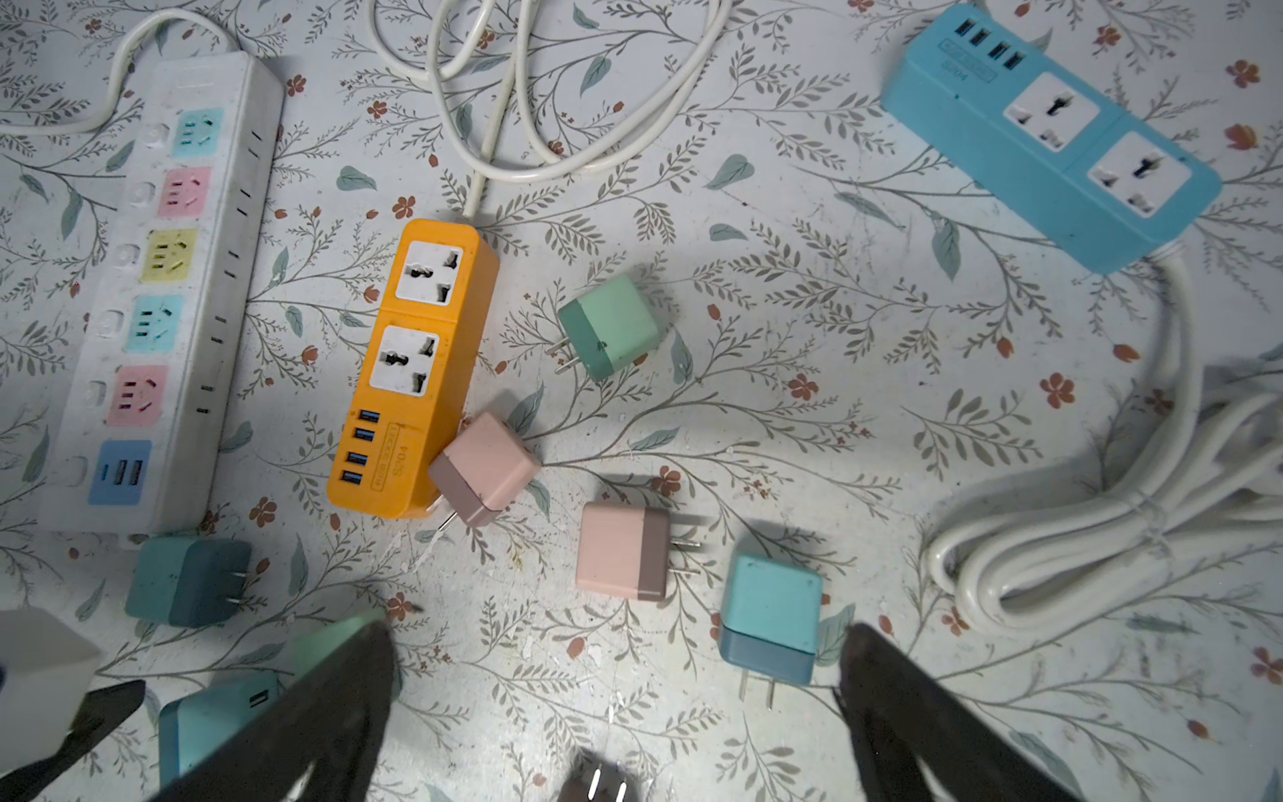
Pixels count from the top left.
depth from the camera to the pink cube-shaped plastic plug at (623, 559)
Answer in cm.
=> 22.0 centimetres
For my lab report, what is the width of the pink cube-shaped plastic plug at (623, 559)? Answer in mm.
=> 45 millimetres
